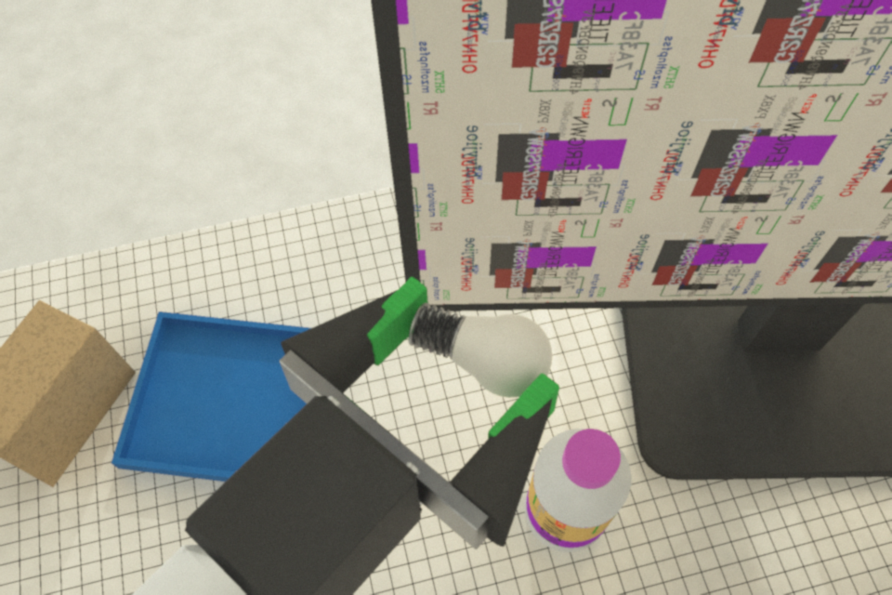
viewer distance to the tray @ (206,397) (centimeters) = 59.8
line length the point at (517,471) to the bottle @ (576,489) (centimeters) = 21.4
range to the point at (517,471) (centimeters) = 25.7
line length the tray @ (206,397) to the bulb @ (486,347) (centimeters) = 37.3
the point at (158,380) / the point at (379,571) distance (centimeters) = 21.2
